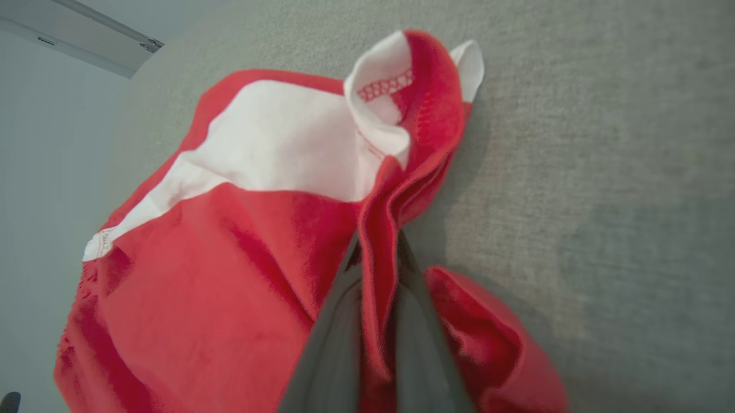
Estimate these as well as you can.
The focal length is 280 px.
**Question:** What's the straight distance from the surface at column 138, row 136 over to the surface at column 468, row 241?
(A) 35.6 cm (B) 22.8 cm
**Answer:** A

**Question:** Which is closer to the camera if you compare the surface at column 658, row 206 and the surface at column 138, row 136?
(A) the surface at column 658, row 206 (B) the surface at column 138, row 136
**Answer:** A

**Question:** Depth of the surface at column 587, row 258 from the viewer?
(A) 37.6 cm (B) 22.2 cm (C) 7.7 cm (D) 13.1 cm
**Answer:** C

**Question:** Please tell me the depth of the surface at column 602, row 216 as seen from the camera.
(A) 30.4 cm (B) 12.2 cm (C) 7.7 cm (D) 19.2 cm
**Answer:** C

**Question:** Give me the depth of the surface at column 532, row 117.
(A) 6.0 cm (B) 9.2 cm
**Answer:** B

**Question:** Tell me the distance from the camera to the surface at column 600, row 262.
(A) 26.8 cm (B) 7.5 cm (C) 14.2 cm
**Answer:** B

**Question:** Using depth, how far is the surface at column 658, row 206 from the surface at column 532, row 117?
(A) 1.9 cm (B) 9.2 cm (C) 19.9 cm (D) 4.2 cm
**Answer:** D

